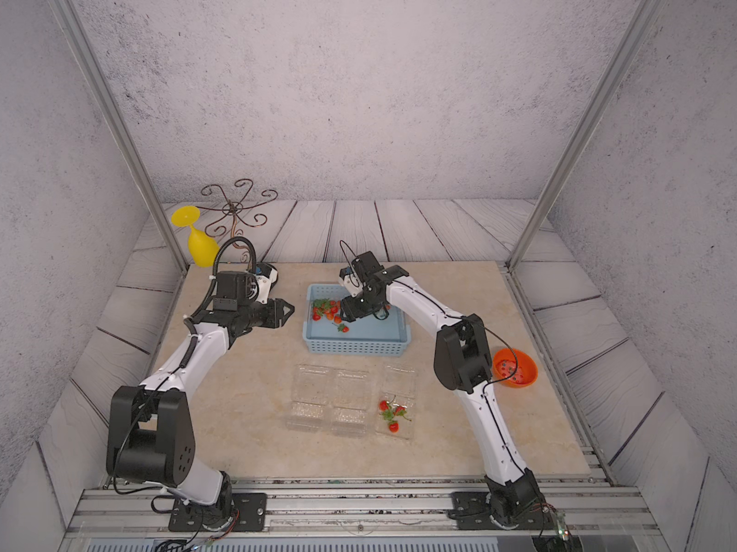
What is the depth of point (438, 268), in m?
1.235
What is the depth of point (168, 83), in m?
0.830
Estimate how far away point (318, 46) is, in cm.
77.8
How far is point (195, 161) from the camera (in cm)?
97.4
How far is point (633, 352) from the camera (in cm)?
78.0
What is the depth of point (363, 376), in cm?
94.2
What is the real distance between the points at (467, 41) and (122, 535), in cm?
129.4
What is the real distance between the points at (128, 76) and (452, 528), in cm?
124.4
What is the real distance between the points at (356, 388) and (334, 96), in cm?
75.0
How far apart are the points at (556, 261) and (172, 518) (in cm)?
120.3
